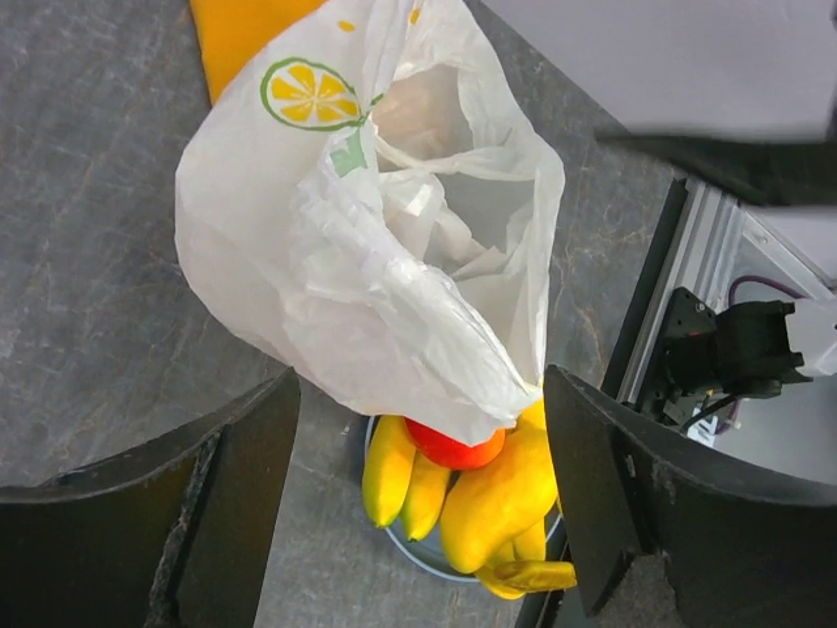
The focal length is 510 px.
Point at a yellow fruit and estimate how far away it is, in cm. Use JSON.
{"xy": [390, 454], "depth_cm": 37.4}
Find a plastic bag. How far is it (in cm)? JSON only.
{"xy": [370, 189], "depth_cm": 27.2}
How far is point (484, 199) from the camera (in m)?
0.428
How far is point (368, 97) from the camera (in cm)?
29.1
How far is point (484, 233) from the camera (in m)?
0.430
